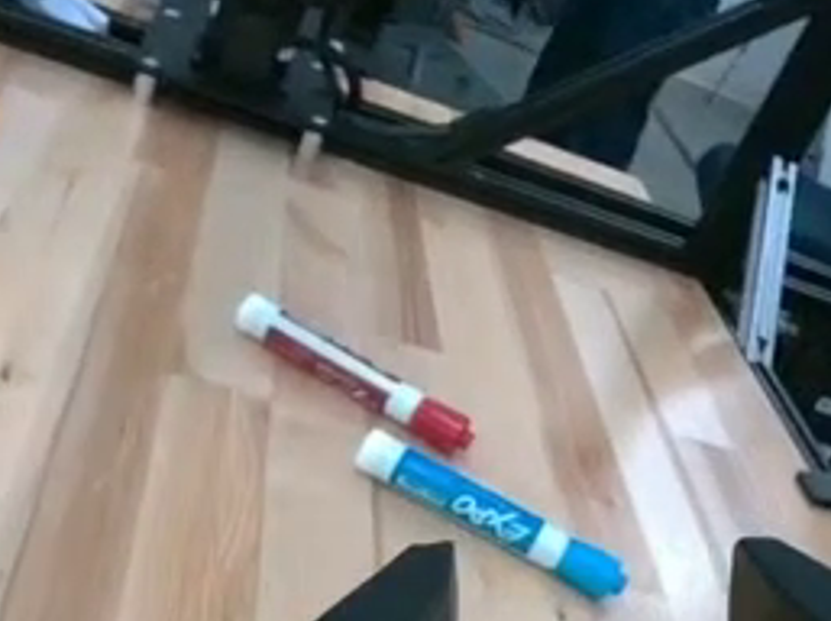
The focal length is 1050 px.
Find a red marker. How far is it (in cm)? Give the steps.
Position in the image: (266, 325)
Edges: (239, 307), (468, 442)
Size in the image = √((468 - 239)² + (442 - 307)²) = 266 px
Real size ≈ 12.1 cm
Distance = focal length · real size / size in the image = 1050 · 12.1 / 266 = 47.8 cm
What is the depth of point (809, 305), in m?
0.825
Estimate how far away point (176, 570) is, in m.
0.356
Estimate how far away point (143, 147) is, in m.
0.599
